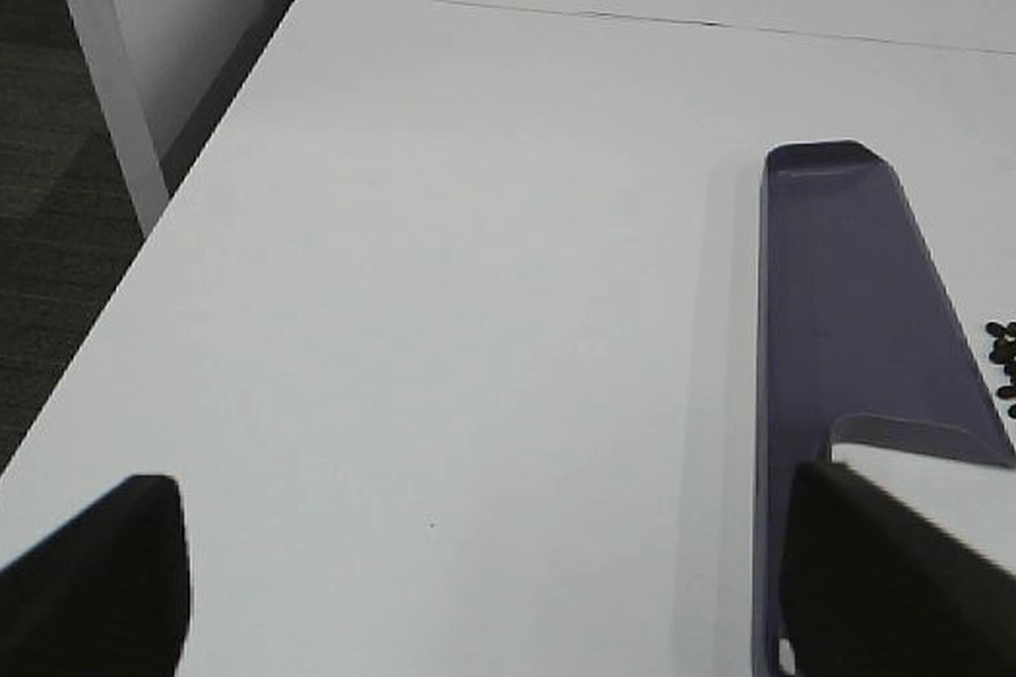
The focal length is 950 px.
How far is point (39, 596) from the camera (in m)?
0.087
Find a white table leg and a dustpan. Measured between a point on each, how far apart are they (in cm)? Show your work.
White table leg: at (105, 35), depth ≈ 54.7 cm
Dustpan: at (842, 307), depth ≈ 52.7 cm
Gap across the image ≈ 43.9 cm
Depth gap = 54.7 - 52.7 = 2.0 cm
Distance = sqrt(gap across the image^2 + depth gap^2) = sqrt(43.9^2 + 2.0^2) = 43.9 cm
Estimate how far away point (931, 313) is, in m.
0.526
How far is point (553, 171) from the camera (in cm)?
59.6
